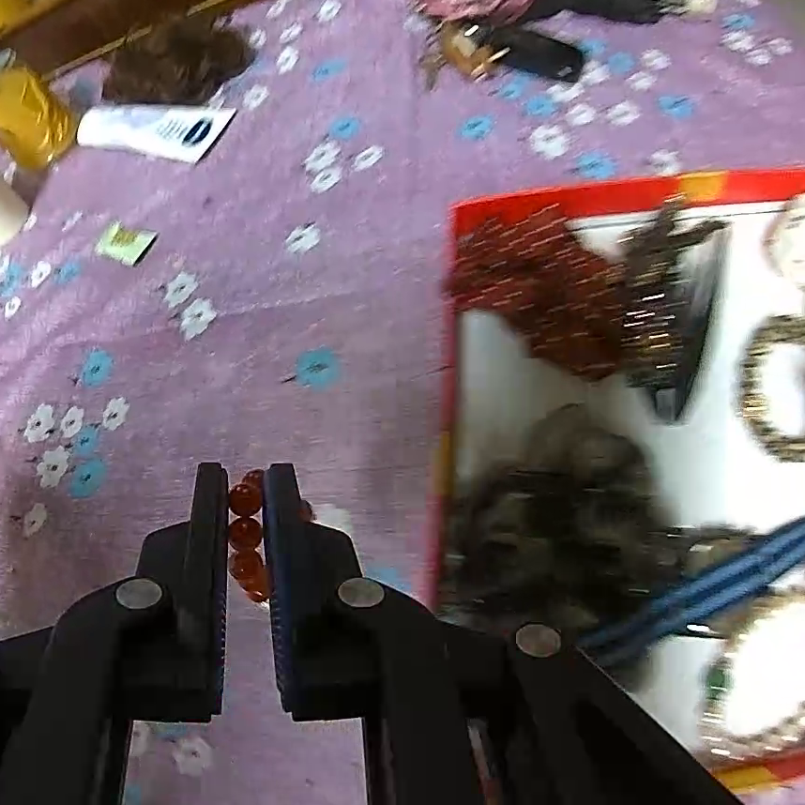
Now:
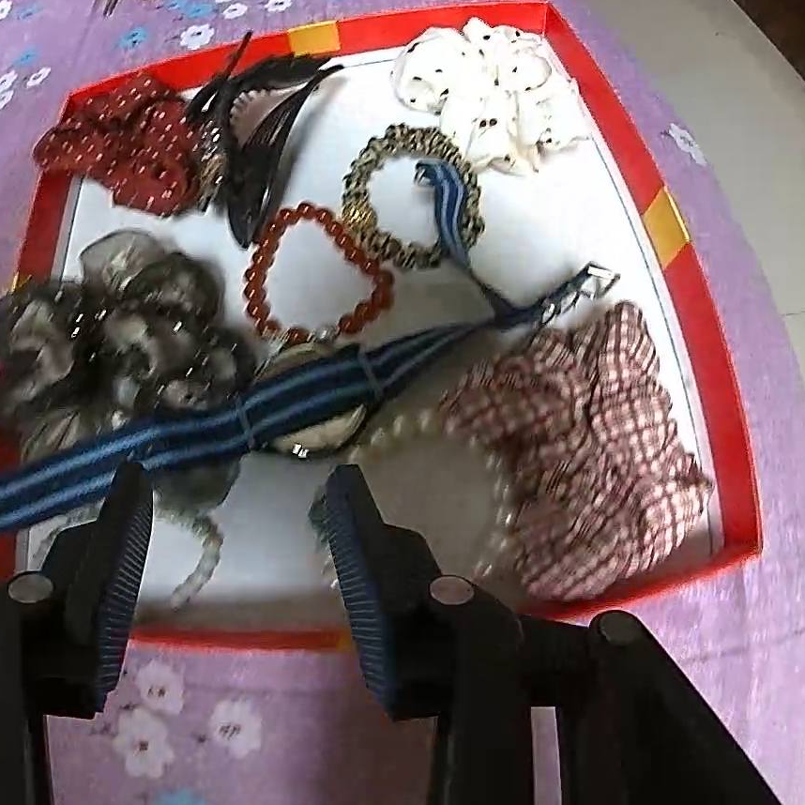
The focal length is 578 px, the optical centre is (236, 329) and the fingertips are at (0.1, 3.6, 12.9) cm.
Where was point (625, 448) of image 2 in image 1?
out of view
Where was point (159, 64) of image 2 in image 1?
[556, 191]
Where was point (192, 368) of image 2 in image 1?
[642, 558]
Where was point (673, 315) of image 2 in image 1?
out of view
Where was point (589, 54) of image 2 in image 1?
out of view
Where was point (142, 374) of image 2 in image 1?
[606, 569]
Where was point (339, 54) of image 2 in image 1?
[716, 205]
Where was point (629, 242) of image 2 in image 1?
out of view
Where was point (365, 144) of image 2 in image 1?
[757, 330]
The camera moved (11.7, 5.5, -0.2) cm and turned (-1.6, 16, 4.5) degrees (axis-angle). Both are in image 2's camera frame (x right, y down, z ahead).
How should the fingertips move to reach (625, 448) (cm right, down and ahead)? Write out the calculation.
Match in image 1: out of view, so can't triangulate
Depth by eye ≈ 13.7 cm
Right of the camera ≈ 11.3 cm
Down from the camera ≈ 3.4 cm
From the fingertips = (right, down, depth) − fingertips = (11.3, 3.4, 13.7) − (0.1, 3.6, 12.9) = (11.2, -0.2, 0.8) cm
Between the fingers? no
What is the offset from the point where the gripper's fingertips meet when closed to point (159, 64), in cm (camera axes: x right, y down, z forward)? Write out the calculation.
Match in image 1: (556, 191)
Lens distortion: too large to triangulate
Depth by eye ≈ 27.8 cm
Right of the camera ≈ -4.0 cm
Down from the camera ≈ -13.9 cm
From the fingertips = (right, down, depth) − fingertips = (-4.0, -13.9, 27.8) − (0.1, 3.6, 12.9) = (-4.1, -17.5, 14.9) cm
Between the fingers? no
